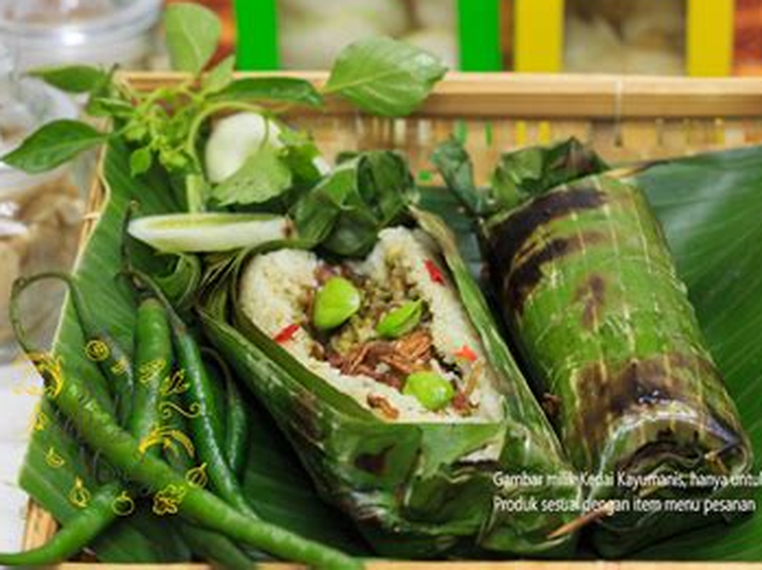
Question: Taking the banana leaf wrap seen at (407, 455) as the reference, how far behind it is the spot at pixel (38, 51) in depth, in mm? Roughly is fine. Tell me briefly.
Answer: About 323 mm further away.

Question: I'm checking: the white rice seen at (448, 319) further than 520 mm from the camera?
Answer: Yes

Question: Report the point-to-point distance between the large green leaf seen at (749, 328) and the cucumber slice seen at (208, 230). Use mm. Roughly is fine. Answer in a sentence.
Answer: The distance is about 213 mm.

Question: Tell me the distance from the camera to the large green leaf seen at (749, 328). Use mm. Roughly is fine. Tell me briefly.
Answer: About 1029 mm.

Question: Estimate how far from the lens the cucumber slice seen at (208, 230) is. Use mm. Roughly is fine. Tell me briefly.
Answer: About 1036 mm.

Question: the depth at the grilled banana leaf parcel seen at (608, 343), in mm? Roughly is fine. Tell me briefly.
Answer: About 981 mm from the camera.

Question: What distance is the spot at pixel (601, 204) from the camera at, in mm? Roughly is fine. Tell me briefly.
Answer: About 1044 mm.

